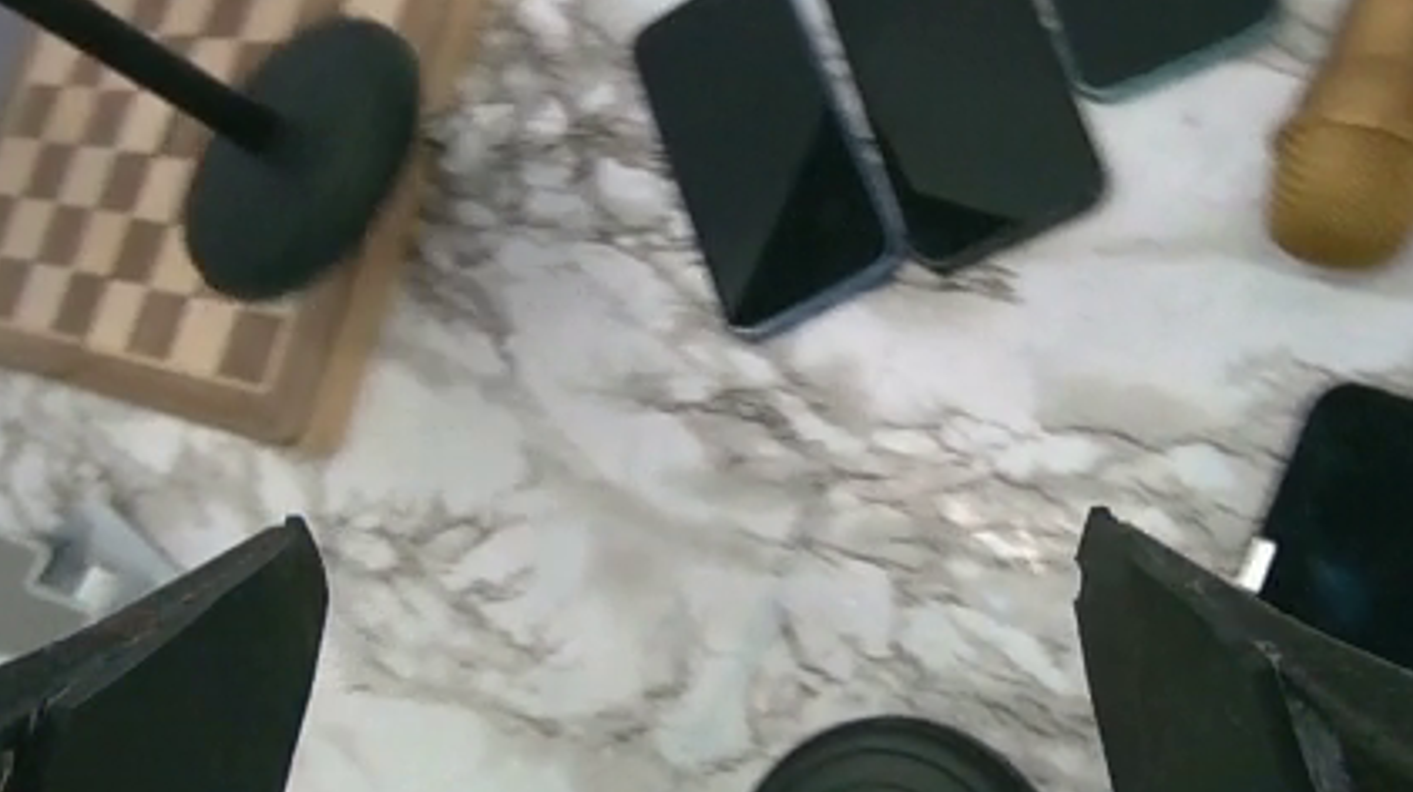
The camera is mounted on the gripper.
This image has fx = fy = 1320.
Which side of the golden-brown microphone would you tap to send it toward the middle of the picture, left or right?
right

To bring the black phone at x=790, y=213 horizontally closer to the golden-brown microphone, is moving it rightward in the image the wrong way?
no

